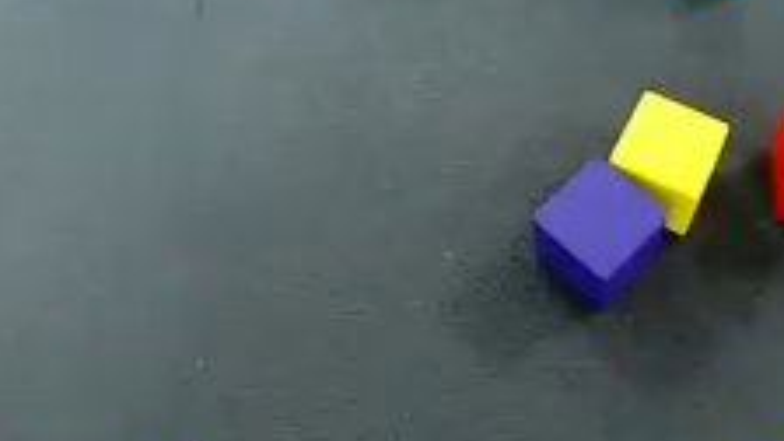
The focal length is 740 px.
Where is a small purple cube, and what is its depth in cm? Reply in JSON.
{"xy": [600, 225], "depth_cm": 21.8}
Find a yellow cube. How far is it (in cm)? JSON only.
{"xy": [670, 145], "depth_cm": 22.6}
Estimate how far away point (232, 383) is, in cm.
23.9
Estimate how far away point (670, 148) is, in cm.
22.6
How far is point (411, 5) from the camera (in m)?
0.303
